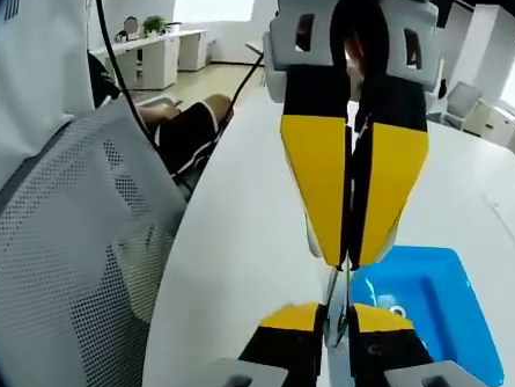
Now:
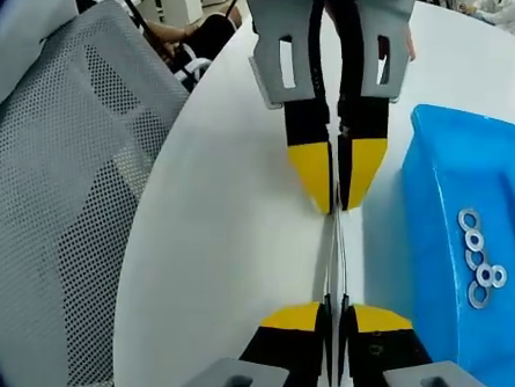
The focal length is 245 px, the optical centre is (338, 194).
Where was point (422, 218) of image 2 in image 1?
hidden
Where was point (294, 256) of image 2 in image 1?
hidden
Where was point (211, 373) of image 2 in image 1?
on the gripper
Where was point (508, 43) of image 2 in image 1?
[449, 139]
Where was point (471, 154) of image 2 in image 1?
[399, 269]
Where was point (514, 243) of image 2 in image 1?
[433, 325]
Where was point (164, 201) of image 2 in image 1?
[182, 295]
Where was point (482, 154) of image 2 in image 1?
[407, 268]
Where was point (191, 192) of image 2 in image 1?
[204, 292]
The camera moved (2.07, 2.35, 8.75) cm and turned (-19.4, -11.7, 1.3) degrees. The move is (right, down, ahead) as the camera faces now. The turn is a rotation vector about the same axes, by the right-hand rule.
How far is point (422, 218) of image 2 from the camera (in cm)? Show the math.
In image 1: hidden, so can't triangulate
Depth by eye ≈ 12.9 cm
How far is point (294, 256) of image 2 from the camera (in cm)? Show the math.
In image 1: hidden, so can't triangulate
Depth by eye ≈ 13.6 cm
